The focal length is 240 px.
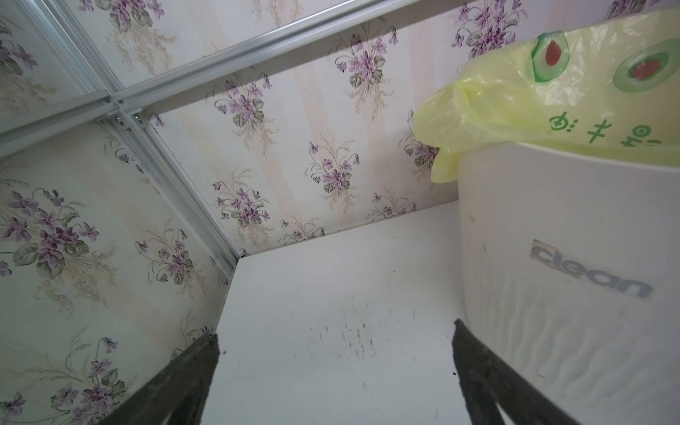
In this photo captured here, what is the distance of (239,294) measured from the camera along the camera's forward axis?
1.696 feet

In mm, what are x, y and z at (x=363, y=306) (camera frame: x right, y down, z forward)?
(49, 159, 418)

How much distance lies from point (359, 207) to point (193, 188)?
364mm

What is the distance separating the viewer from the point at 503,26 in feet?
1.353

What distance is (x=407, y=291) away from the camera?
416 mm

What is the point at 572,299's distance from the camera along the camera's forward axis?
0.154 meters

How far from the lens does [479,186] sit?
0.175m

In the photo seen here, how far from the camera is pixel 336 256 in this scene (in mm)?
523

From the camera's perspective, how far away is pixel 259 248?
1.957 ft

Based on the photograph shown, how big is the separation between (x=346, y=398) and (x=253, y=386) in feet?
0.494

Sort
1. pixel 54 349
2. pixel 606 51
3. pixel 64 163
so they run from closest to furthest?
pixel 606 51
pixel 54 349
pixel 64 163

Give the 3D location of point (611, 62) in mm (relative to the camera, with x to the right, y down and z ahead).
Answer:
(274, -136, 237)

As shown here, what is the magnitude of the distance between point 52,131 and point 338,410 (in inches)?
19.70

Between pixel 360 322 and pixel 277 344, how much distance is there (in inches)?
5.77

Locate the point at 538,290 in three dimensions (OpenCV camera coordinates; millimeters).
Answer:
(146, 55, 172)

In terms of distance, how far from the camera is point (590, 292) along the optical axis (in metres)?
0.141

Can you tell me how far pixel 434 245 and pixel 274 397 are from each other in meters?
0.364

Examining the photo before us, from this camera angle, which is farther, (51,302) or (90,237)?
(90,237)

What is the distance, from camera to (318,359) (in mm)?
372

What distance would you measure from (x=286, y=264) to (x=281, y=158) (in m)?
0.224

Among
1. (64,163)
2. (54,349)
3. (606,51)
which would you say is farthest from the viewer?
(64,163)

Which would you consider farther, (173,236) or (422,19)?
(173,236)

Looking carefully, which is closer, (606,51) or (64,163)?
(606,51)
